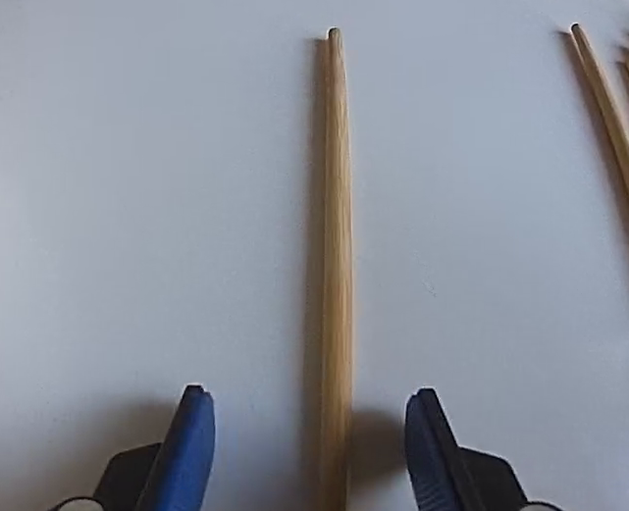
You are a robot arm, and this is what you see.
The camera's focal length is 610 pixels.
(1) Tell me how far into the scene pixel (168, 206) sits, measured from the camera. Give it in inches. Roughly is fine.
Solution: 6 in
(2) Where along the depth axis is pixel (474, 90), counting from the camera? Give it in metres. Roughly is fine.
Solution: 0.18 m
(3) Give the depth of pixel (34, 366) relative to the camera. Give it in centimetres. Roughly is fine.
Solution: 13 cm
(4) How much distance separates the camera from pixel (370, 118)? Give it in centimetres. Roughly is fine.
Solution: 17 cm
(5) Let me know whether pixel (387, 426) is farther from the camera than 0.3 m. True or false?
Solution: false
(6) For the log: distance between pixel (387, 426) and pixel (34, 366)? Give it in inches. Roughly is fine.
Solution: 3 in
